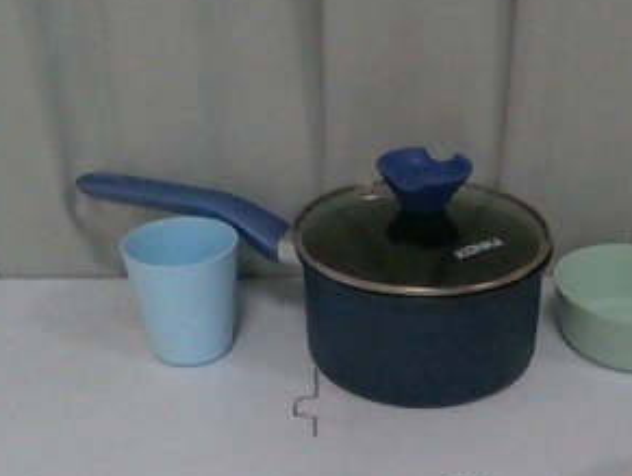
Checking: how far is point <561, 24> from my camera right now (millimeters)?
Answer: 577 mm
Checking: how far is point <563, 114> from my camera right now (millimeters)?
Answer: 612 mm
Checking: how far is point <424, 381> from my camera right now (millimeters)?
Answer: 534 mm
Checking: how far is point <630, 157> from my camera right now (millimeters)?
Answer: 622 mm
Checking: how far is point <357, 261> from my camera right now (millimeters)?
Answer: 535 mm
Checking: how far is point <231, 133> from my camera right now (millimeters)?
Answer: 645 mm
